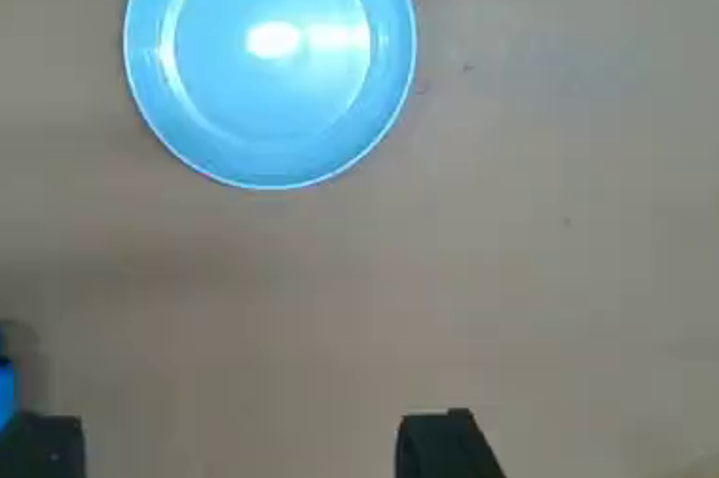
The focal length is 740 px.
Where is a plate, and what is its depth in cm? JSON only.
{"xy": [272, 35], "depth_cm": 51.1}
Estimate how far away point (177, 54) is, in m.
0.512
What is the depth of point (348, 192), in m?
0.536
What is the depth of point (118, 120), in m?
0.524
